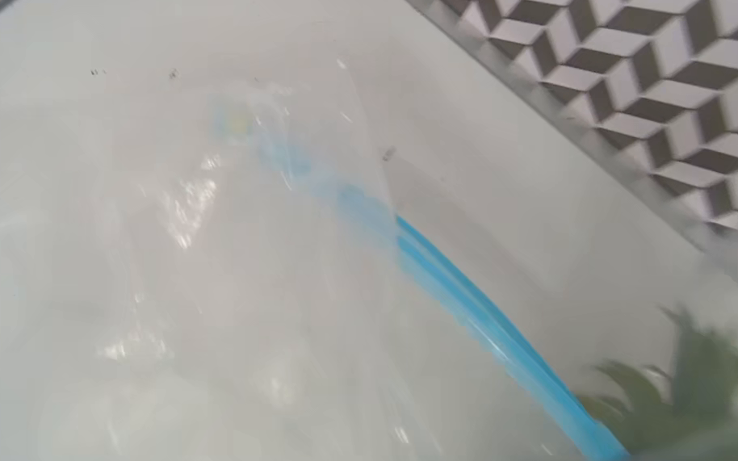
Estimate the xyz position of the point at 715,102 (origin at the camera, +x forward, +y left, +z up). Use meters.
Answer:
(0.394, -0.207, 0.078)

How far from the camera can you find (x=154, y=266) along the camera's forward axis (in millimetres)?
292

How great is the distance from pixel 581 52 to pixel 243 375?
11.89 inches

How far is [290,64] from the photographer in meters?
0.37

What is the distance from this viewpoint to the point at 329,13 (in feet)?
1.30

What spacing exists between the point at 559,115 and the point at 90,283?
0.35 metres

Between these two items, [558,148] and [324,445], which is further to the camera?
[558,148]

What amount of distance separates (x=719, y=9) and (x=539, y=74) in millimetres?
108

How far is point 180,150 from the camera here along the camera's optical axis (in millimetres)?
319

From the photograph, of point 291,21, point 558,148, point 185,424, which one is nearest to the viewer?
point 185,424

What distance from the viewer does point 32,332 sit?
259 mm

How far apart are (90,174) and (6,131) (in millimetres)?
59

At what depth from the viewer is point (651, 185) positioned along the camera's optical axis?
1.491ft

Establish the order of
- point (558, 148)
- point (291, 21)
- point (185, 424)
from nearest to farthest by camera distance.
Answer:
point (185, 424) → point (291, 21) → point (558, 148)

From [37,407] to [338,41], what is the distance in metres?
0.29

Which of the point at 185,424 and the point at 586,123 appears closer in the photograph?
the point at 185,424

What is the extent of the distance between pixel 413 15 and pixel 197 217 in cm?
23.0

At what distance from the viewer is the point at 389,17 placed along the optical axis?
41.6cm

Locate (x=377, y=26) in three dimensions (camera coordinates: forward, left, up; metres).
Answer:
(0.409, -0.004, 0.144)

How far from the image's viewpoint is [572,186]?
16.72 inches

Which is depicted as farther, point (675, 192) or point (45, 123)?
point (675, 192)

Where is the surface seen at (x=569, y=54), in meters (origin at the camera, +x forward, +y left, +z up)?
(0.411, -0.132, 0.116)

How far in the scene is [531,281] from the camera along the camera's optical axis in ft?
1.27
